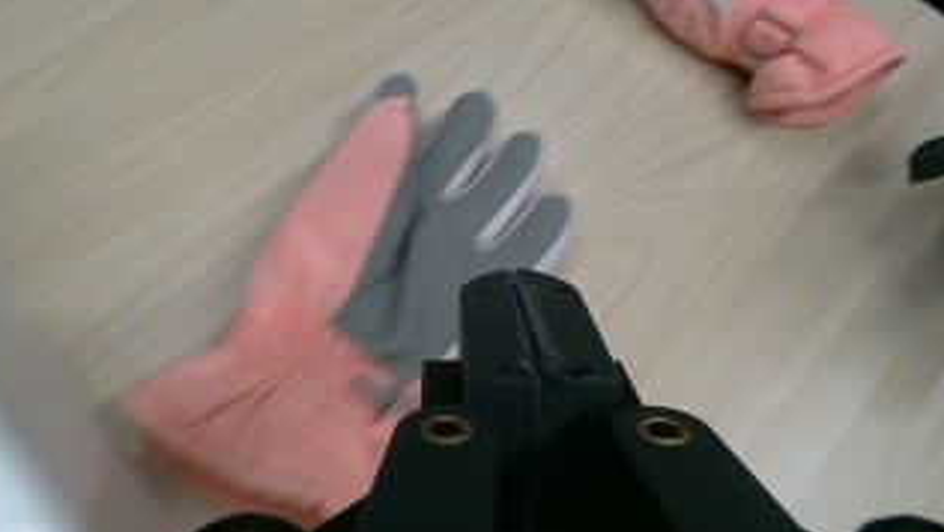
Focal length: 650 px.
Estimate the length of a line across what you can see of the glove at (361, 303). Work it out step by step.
Real size: about 18.7 cm
Endpoints: (206, 492), (484, 156)
Size in the image = sqrt((484 - 206)^2 + (492 - 156)^2) = 436 px
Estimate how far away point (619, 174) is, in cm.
34.6
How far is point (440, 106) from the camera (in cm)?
34.9
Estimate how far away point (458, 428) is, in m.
0.076
